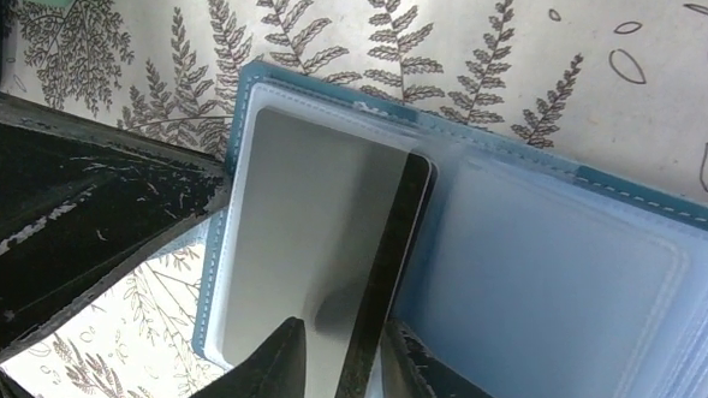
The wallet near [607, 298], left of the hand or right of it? right
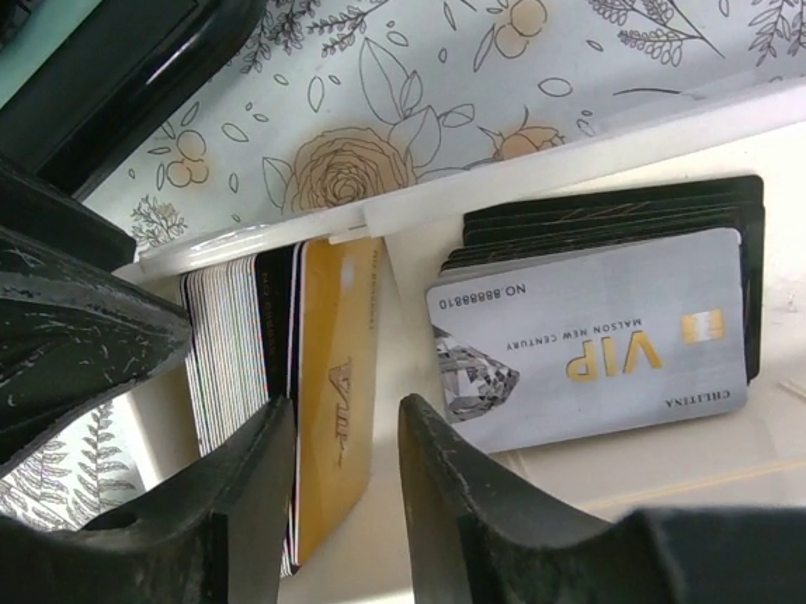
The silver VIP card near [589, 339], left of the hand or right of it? right
